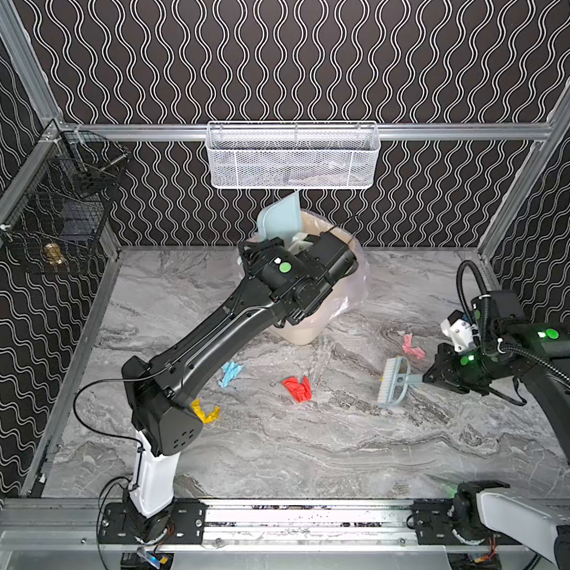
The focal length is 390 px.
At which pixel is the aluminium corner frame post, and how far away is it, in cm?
(1, 2), 73.3 cm
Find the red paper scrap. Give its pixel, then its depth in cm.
(300, 390), 91.1 cm
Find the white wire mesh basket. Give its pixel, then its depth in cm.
(311, 155), 103.9 cm
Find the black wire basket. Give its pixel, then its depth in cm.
(56, 215), 94.1 cm
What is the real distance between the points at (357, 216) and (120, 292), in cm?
73.7
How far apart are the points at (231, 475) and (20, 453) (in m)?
0.45
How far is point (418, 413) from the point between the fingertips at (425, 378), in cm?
19.0
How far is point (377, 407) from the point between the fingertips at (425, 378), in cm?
19.4
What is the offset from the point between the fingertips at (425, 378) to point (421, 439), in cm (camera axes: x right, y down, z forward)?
3.4, 16.0, 11.6
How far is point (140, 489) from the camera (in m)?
0.60
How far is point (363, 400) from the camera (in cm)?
92.1
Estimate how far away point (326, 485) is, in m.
0.81
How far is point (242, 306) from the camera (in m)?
0.49
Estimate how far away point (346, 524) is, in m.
0.77
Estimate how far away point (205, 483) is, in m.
0.81
